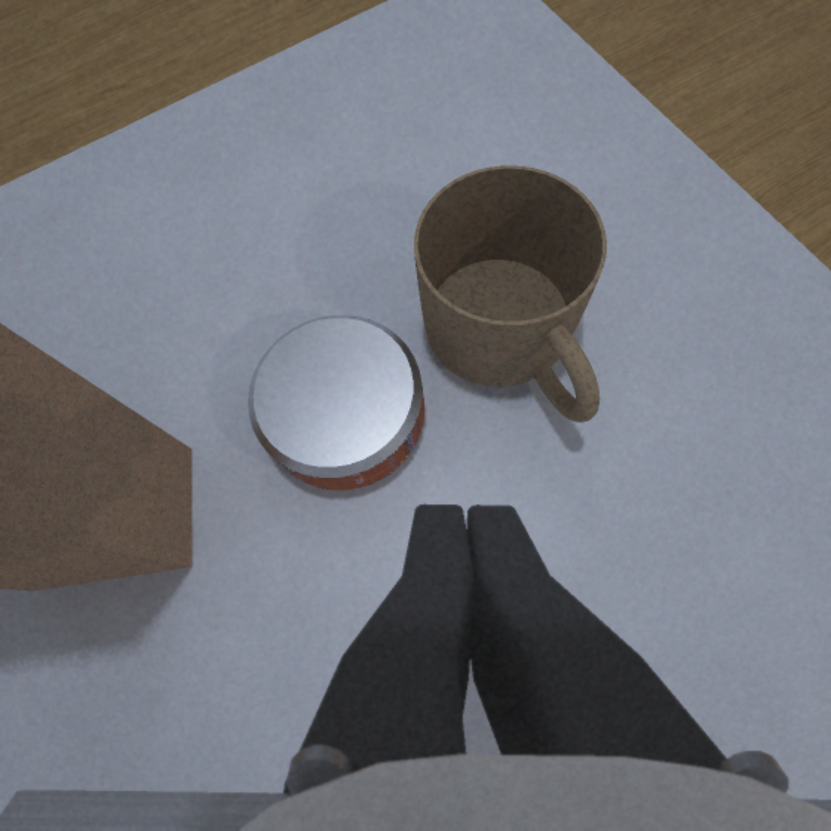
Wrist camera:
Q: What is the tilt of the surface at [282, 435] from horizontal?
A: ~0°
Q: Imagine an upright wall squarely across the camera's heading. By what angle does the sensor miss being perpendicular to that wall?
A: ~20°
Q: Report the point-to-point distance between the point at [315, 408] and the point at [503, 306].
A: ~123 millimetres
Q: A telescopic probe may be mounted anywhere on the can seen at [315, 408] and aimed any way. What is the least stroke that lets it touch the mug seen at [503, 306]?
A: ~15 millimetres
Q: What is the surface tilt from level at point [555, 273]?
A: ~85°
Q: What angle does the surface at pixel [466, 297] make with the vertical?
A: ~90°
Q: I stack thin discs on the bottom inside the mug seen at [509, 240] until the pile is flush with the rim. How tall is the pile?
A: ~68 millimetres
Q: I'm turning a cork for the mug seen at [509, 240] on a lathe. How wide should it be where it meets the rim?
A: ~81 millimetres
